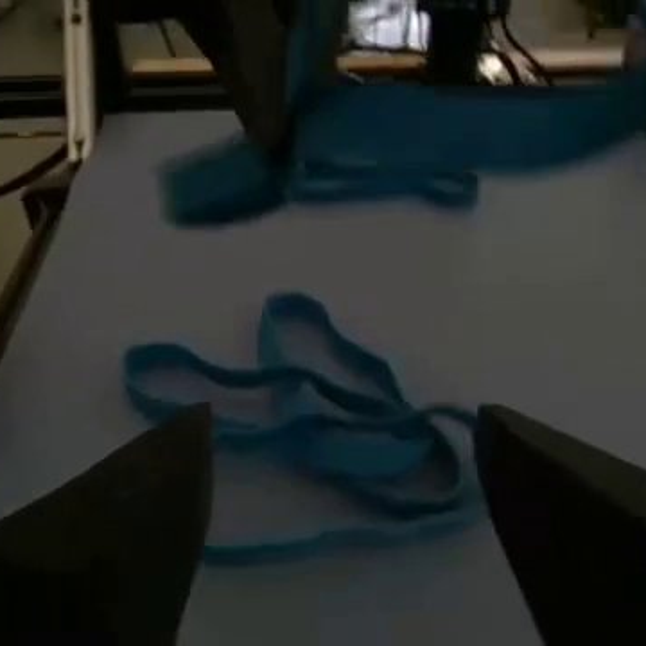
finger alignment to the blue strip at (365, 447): right: 2.0 centimeters; down: 8.3 centimeters
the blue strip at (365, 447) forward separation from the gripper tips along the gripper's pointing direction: 12.4 centimeters
